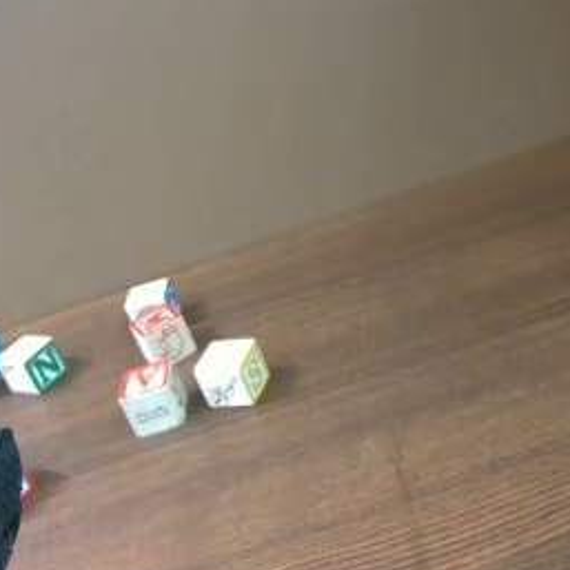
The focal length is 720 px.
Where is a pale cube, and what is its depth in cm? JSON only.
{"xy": [229, 371], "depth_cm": 42.4}
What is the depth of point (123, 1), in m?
0.546
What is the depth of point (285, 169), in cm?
62.4
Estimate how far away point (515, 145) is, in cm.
66.4
